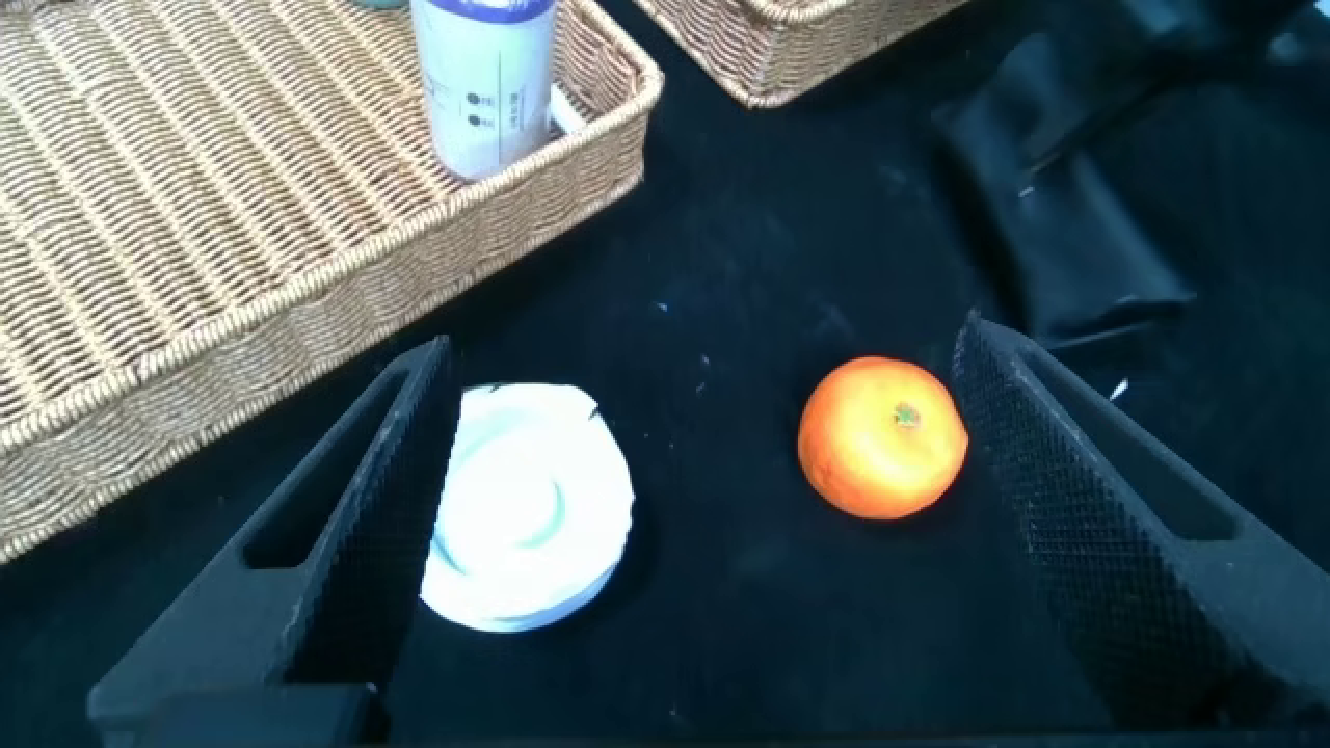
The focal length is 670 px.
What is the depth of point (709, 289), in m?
0.370
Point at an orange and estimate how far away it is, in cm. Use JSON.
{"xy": [884, 439], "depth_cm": 29.2}
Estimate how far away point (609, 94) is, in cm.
37.0
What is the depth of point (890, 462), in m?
0.290
